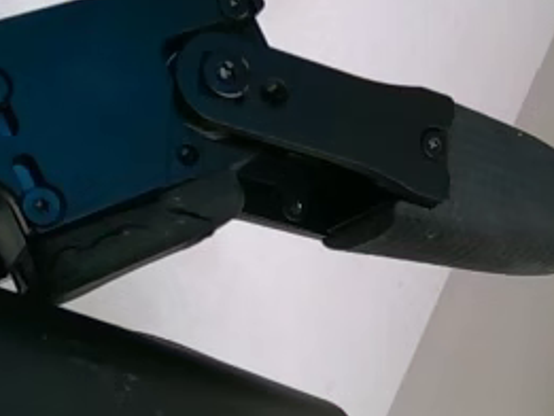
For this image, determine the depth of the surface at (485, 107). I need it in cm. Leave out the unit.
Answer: 74.4
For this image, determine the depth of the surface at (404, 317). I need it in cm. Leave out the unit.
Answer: 72.1
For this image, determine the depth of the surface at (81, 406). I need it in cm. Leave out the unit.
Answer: 6.7
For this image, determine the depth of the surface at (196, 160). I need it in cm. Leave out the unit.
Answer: 9.2
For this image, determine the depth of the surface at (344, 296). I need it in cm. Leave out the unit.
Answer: 60.2
